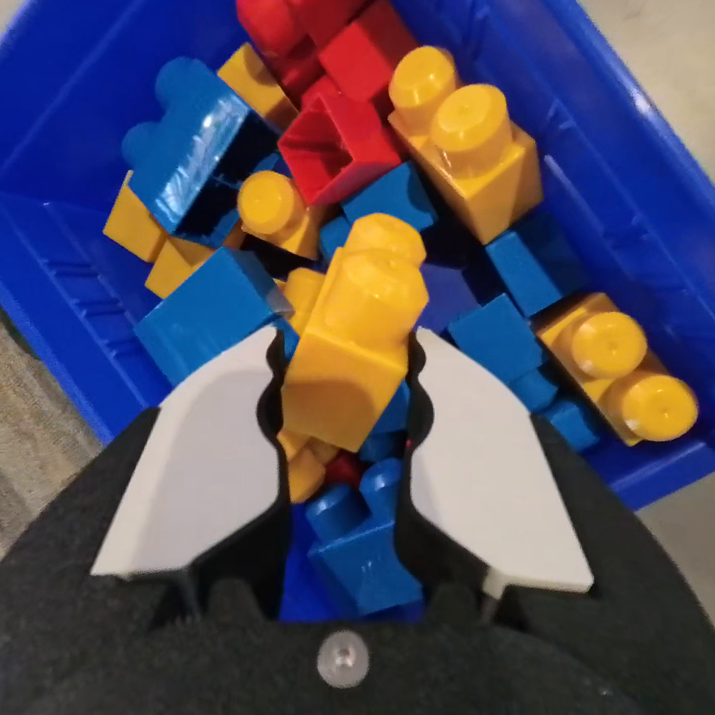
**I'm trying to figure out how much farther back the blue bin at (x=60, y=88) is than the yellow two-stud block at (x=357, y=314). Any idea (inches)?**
Estimated 2.4 in.

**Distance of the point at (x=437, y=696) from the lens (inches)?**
It's roughly 1.8 in from the lens.

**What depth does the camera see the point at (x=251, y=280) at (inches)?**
Roughly 7.4 in.

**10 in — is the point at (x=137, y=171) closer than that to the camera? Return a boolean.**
True

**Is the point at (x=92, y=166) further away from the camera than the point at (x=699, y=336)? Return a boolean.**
True

